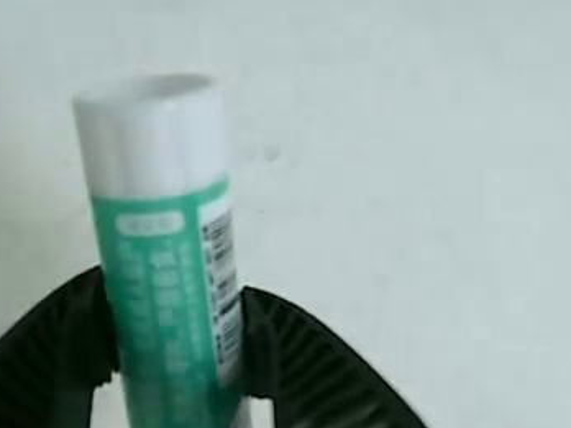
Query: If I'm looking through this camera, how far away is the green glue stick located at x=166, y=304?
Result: 0.120m
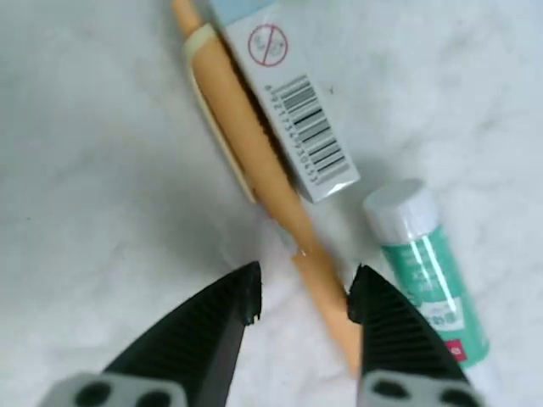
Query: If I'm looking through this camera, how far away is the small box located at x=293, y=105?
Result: 0.120m
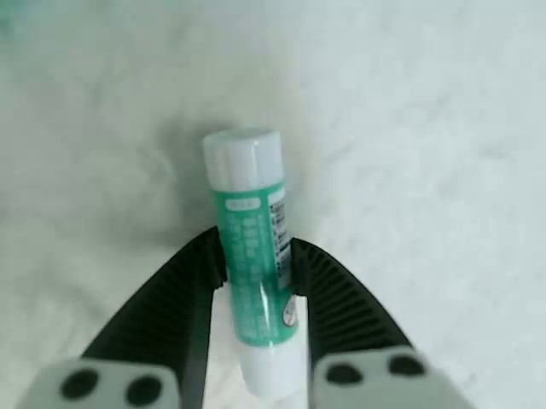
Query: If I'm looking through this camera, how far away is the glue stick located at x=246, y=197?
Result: 0.118m
